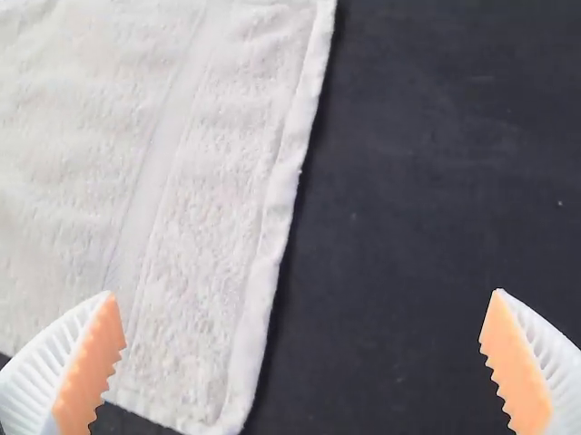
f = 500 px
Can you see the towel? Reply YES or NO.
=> YES
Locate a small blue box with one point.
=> Not in view
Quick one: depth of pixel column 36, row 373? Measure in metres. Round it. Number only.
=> 0.09
